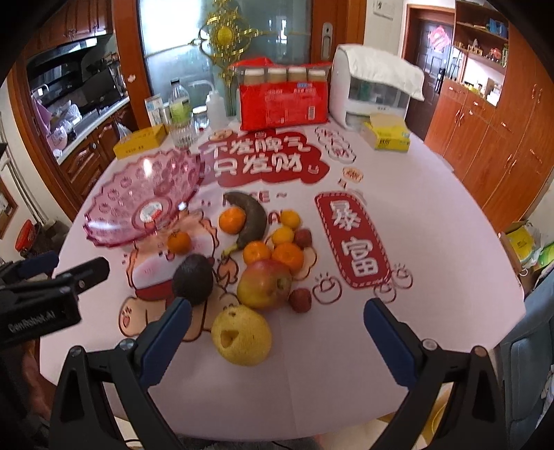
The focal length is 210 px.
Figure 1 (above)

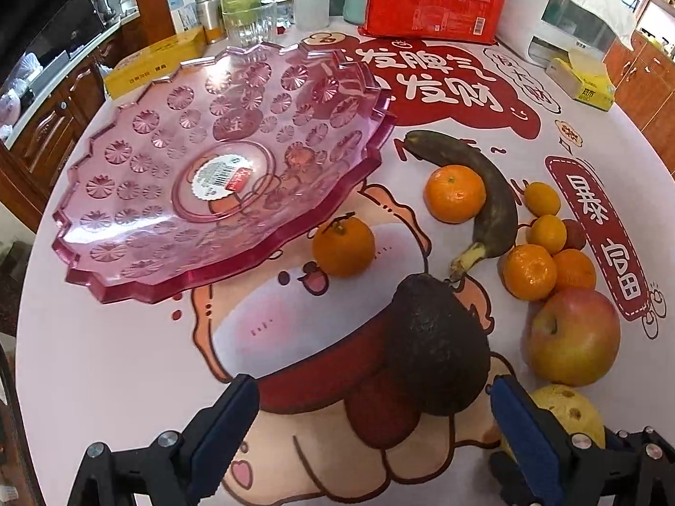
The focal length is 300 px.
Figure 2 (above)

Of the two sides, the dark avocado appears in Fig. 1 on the left.
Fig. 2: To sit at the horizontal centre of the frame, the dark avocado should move left.
